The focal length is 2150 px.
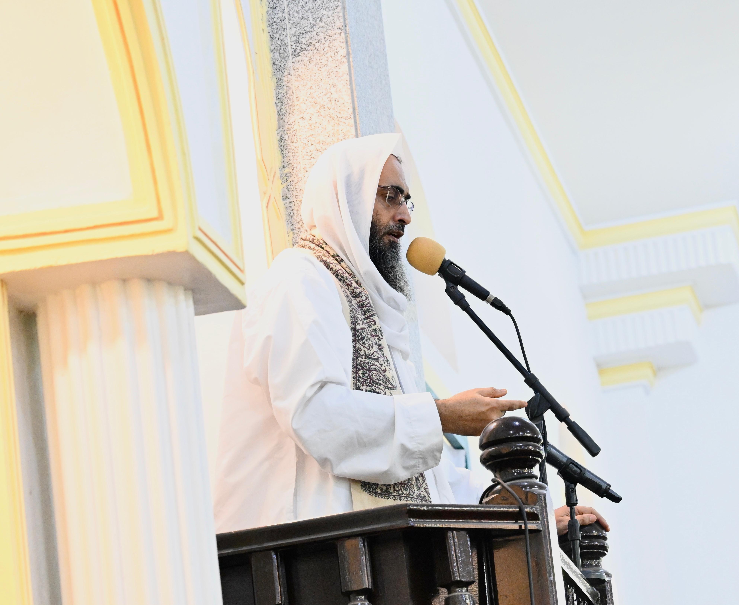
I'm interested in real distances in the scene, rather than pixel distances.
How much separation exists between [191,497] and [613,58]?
14923 mm

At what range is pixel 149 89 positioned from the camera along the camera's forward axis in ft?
14.2

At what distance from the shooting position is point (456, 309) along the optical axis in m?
14.1

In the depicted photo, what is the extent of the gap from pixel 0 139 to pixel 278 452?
73.4 inches

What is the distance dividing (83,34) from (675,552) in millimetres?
19991

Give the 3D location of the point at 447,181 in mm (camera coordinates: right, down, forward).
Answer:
(524, -817, 14531)

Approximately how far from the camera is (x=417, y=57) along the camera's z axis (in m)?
13.8

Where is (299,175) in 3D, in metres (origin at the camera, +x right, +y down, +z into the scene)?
(-0.29, -0.53, 8.95)

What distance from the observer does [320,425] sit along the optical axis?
18.3ft

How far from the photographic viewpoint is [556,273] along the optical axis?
2161 cm

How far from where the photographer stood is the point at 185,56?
4664 millimetres

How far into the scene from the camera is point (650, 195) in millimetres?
23484

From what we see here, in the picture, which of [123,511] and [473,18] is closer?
[123,511]

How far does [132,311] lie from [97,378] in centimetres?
18

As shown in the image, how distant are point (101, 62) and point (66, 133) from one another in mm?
161

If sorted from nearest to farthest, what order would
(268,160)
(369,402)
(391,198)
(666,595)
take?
(369,402), (391,198), (268,160), (666,595)

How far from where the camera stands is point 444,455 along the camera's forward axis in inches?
320

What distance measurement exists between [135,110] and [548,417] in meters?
14.0

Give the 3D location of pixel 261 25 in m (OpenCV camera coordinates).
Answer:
(-0.47, -1.22, 9.44)

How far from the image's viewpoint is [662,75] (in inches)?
759

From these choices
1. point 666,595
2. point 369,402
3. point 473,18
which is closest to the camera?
point 369,402

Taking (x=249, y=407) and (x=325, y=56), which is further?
(x=325, y=56)
